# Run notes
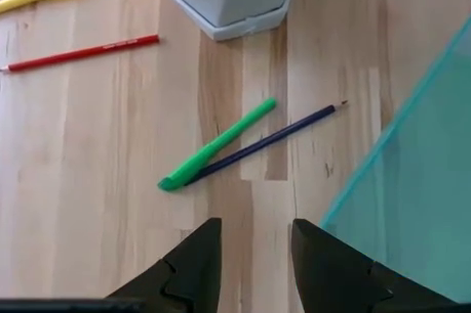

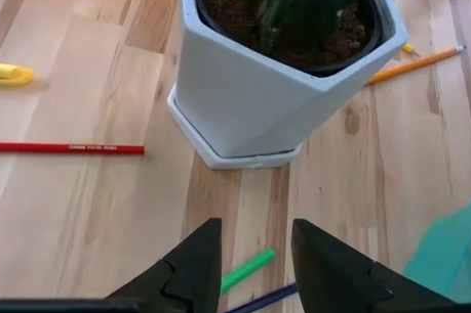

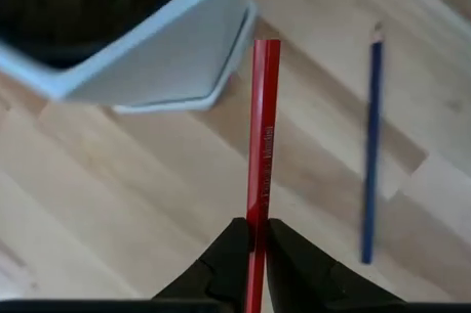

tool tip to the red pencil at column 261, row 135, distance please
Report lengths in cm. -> 3.4cm
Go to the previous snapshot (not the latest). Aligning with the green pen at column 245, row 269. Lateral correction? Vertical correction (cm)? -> left by 0.0cm, down by 10.0cm
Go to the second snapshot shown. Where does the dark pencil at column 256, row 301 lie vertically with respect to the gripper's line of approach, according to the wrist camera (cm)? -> down by 12.2cm
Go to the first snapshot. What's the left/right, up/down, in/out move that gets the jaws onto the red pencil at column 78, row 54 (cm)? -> left by 16.9cm, up by 5.9cm, forward by 26.5cm
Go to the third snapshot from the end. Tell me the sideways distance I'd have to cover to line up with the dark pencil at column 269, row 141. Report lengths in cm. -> right by 2.4cm
